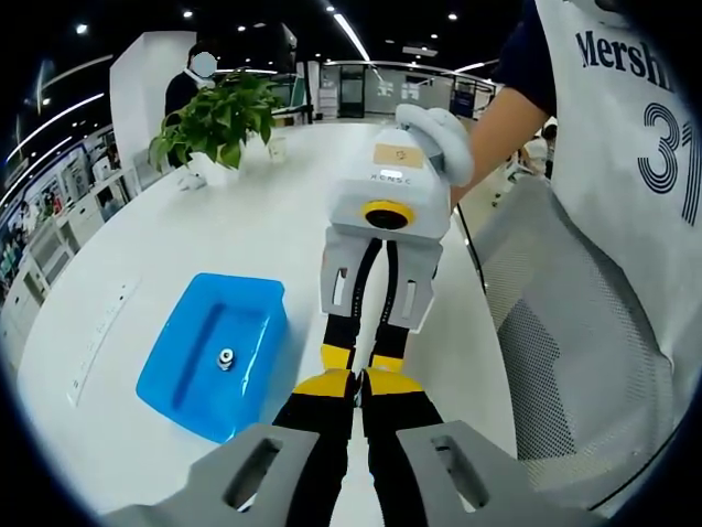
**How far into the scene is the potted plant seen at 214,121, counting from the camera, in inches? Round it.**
16 inches

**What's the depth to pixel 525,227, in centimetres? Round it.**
27 centimetres

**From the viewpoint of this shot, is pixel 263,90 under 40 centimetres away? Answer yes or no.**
no

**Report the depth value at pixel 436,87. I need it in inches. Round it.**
179 inches

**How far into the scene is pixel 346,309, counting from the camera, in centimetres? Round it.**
16 centimetres

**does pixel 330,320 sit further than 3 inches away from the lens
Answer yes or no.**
yes

